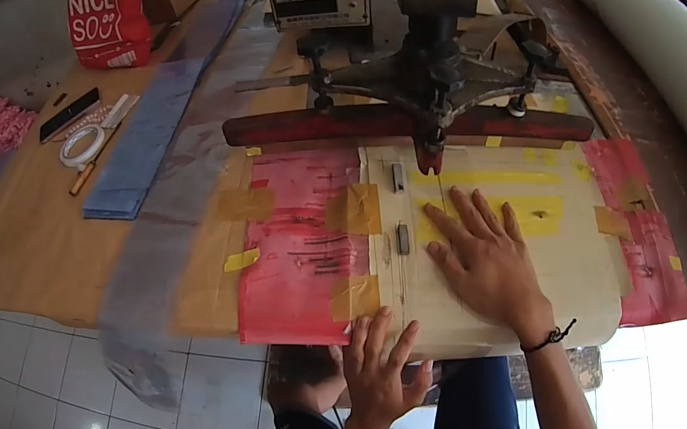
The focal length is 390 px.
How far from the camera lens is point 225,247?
0.44 metres

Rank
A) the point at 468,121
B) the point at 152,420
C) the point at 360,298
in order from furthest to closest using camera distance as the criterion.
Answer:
the point at 152,420, the point at 468,121, the point at 360,298

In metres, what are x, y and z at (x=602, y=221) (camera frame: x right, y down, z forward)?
(0.347, -0.002, 0.432)

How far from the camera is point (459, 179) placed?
48.1 cm

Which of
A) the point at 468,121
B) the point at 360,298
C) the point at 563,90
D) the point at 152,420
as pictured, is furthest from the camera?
the point at 152,420

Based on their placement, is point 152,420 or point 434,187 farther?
point 152,420

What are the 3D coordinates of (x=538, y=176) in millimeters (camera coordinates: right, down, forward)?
(267, -58, 479)

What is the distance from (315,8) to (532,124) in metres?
0.38

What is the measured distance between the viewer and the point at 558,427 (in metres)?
0.30

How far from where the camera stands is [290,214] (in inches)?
18.32

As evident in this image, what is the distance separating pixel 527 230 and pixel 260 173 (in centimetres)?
35.0

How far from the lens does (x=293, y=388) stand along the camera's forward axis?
0.73m

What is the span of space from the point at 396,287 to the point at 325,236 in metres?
0.10

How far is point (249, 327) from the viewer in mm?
389

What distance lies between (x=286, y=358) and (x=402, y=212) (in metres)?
0.91

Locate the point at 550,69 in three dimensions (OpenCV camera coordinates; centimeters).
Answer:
(39.7, -28.5, 62.2)

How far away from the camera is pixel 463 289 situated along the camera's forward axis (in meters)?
0.38

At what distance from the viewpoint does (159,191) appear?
0.50 metres

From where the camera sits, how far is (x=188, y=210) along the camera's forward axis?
1.573 ft

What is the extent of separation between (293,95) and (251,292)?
0.34 m

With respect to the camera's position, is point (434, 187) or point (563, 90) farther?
point (563, 90)

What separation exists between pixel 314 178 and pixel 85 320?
13.79 inches

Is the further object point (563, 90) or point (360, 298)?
point (563, 90)
